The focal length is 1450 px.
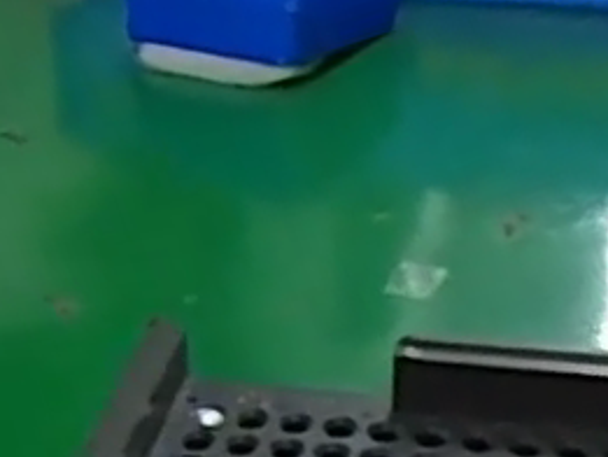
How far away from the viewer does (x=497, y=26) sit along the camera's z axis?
15.55 inches

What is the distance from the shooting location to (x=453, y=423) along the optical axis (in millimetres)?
192

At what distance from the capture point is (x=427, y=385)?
0.628 ft

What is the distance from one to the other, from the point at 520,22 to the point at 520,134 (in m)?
0.03

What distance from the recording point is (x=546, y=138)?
40.5cm

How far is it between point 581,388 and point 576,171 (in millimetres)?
226

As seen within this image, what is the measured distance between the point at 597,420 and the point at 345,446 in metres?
0.03

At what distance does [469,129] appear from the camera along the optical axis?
0.41 metres

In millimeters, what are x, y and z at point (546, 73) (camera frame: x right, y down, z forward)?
(64, -41, 397)

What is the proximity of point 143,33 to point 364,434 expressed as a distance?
18.6cm

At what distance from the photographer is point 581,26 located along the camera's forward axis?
38.8 centimetres

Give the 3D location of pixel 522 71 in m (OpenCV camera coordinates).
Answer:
(0.058, -0.042, 0.399)

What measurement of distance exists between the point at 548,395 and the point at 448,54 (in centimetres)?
22.3

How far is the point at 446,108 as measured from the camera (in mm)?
408

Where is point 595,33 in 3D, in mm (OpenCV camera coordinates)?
(75, -51, 389)

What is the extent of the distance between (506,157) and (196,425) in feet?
0.76

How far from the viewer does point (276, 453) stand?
0.614ft

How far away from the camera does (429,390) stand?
191mm
